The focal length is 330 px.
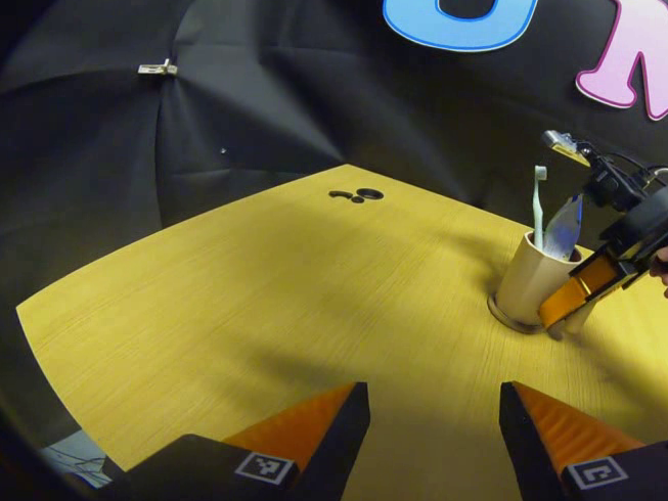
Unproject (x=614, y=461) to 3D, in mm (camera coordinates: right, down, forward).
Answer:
(72, 74, 49)

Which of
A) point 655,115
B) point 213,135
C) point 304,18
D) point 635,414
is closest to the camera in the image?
point 635,414

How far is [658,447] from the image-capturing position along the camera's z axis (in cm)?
4.4

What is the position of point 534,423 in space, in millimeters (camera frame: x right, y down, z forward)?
(70, 79, 93)

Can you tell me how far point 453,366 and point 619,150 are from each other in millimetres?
531

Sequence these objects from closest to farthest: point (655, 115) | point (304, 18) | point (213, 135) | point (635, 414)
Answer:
point (635, 414) < point (655, 115) < point (304, 18) < point (213, 135)

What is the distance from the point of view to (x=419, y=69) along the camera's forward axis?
52.2 cm

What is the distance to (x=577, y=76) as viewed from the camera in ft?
1.192

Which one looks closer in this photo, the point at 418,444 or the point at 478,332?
the point at 418,444

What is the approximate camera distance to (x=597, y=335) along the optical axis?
0.986 feet

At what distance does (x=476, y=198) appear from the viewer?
644 mm

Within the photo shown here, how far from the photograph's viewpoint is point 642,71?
0.923 feet

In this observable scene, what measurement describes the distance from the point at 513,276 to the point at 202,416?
0.342m

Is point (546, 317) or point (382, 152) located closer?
point (546, 317)

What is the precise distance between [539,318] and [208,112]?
0.756 metres

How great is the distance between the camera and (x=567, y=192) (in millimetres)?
511

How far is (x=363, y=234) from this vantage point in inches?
19.09

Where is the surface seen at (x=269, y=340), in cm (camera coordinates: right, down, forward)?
(-6.2, 9.0, 28.4)

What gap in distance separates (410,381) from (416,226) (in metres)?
0.336

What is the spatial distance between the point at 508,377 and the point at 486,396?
0.126 ft

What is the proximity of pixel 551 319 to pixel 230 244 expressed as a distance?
1.271 ft

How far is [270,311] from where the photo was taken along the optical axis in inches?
12.55
